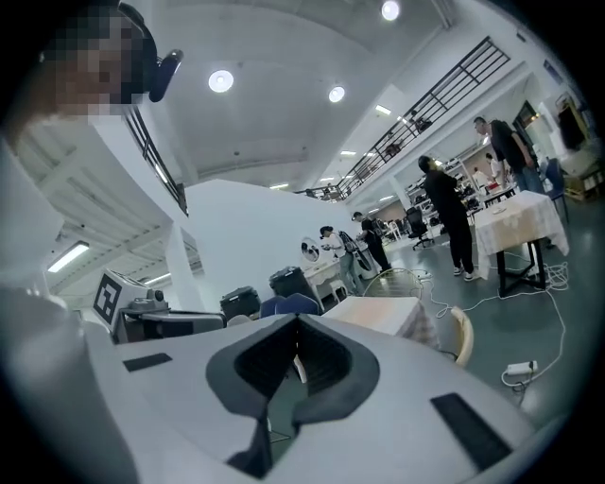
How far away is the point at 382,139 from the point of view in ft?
12.164

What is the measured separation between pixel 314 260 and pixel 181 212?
284.4 centimetres

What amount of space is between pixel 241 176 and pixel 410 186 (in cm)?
626.4

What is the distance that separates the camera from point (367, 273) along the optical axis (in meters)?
3.276

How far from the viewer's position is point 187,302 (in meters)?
1.517

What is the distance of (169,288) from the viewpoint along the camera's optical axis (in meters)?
2.975

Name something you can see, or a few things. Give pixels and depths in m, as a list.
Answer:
- table [378, 311]: 0.724 m

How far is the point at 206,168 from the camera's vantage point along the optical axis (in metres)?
4.498

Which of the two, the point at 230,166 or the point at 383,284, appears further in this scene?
the point at 230,166

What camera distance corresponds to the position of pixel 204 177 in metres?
4.632

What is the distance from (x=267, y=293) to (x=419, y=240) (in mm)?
4610

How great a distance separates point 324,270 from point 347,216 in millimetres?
1983

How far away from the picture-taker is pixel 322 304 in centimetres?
274.6

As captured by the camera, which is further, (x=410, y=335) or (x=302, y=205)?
(x=302, y=205)

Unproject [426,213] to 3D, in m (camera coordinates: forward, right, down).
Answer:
(3.455, 3.930, -0.982)

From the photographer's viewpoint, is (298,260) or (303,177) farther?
(303,177)

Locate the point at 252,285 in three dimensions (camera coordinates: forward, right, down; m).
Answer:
(2.532, -0.848, 0.741)

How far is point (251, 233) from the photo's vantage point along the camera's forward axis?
9.057 ft
